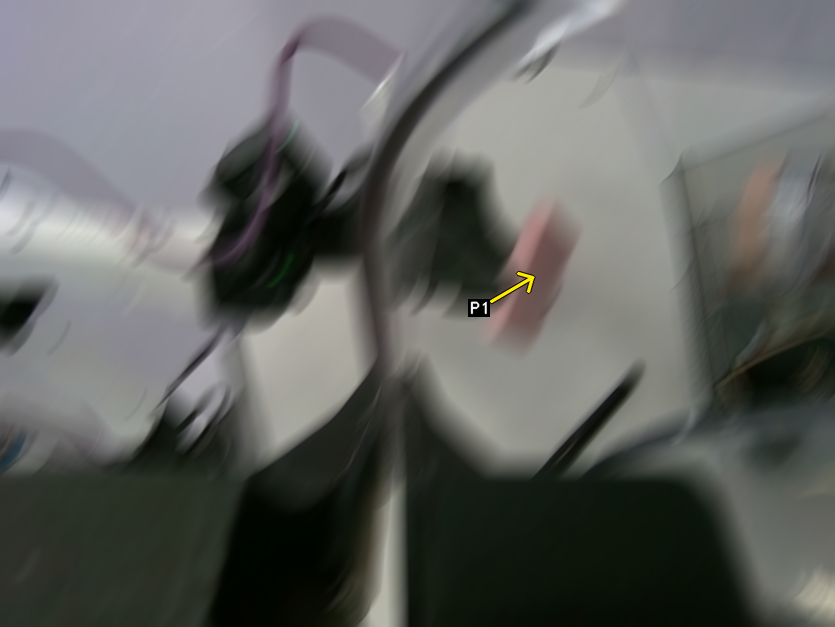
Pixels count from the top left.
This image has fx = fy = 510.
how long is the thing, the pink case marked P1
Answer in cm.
8
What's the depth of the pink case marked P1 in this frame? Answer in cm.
30
